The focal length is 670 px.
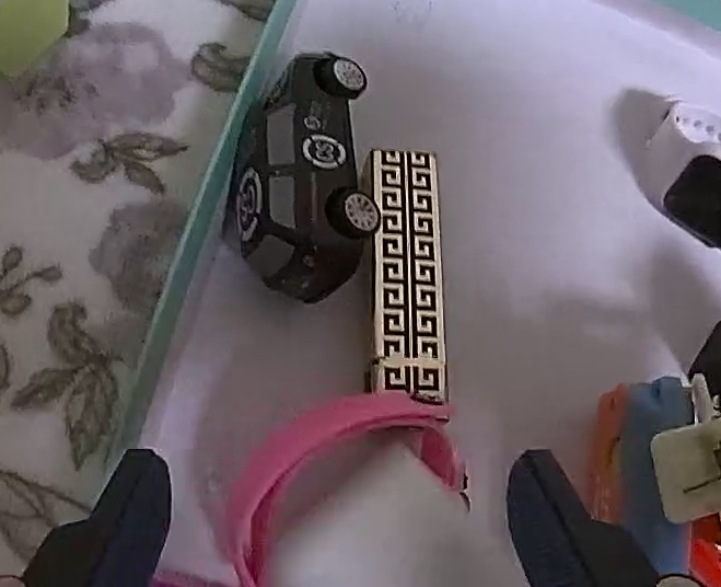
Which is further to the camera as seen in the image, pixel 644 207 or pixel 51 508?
pixel 644 207

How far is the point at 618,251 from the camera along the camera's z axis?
217mm

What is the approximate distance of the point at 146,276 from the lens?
19.3cm

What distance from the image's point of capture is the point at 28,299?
184 mm

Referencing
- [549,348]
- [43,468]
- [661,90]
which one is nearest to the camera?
[43,468]

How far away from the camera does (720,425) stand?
0.475 feet

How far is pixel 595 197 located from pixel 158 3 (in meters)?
0.173

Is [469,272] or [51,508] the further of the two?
[469,272]

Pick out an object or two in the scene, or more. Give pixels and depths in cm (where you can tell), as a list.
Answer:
- pink headband [327,459]
- teal box [229,152]: 17.9 cm

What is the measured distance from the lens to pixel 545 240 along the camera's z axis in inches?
8.42

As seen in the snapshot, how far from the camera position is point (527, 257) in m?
0.211

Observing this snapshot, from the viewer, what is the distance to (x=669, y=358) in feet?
0.683

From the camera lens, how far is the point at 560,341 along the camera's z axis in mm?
203

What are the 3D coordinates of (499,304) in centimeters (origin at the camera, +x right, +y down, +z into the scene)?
(4.3, 0.4, 20.4)

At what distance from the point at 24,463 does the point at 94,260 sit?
0.064m

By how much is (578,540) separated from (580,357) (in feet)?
0.398

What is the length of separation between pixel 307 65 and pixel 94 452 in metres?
0.125

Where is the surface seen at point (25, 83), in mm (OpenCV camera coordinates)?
(-116, -73, 206)
